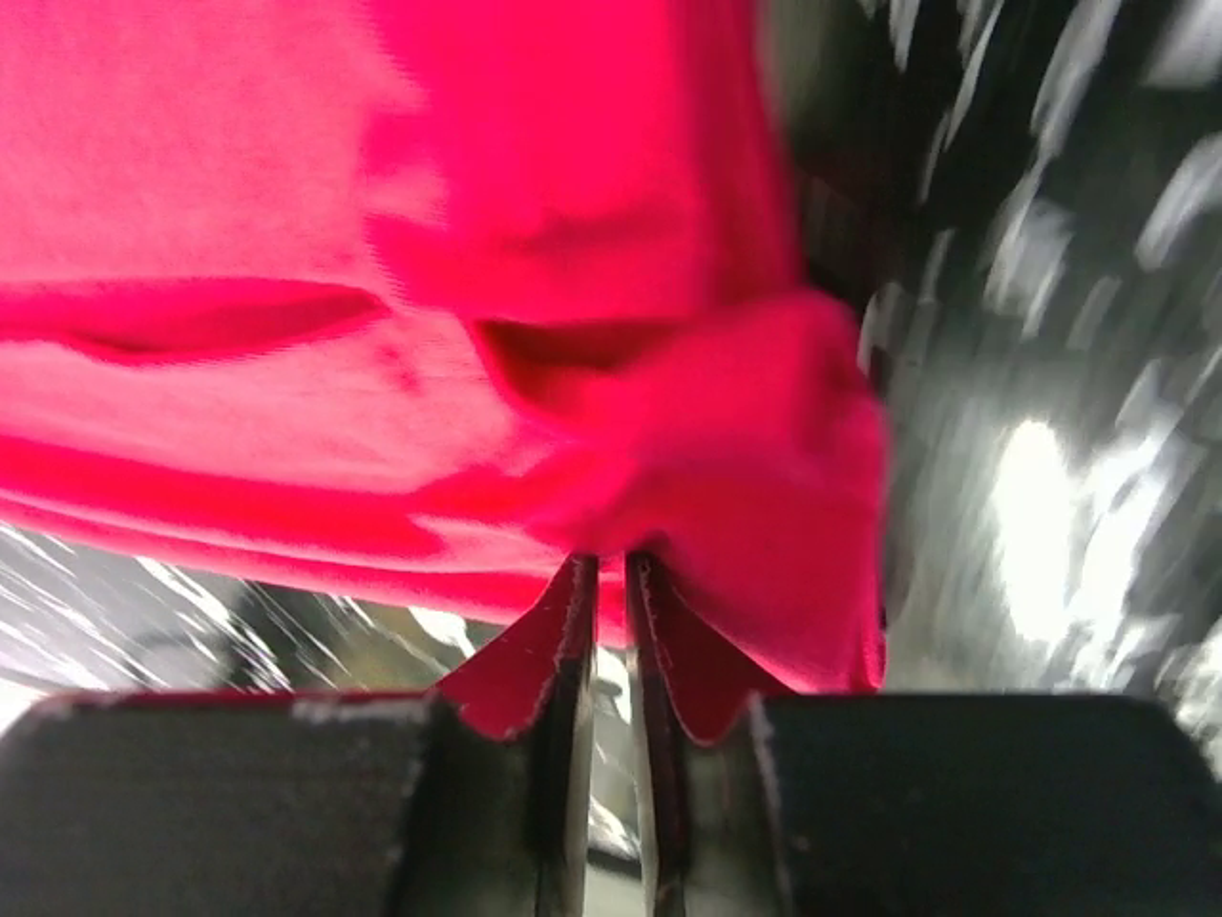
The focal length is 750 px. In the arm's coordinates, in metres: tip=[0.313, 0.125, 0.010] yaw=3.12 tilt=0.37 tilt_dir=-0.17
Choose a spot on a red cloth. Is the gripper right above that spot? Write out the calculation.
Red cloth: at (401, 300)
Going straight down, the gripper lands at: (614, 553)
Offset right in the image ≈ -0.034 m
Offset up in the image ≈ 0.054 m
Image right, in the arm's axes = (cos(yaw), sin(yaw)) = (cos(3.12), sin(3.12)) = (-1.000, 0.022)
Image up, in the arm's axes = (-sin(yaw), cos(yaw)) = (-0.022, -1.000)
Move = offset right × image right + offset up × image up = -0.034 × (-1.000, 0.022) + 0.054 × (-0.022, -1.000) = (0.033, -0.055) m
Goal = tip + move = (0.313, 0.125) + (0.033, -0.055) = (0.346, 0.070) m
Length of the move = √(0.033² + (-0.055)²) = 0.064 m
Lined up (within 0.02 m)? 0.064 ≥ 0.02, so no
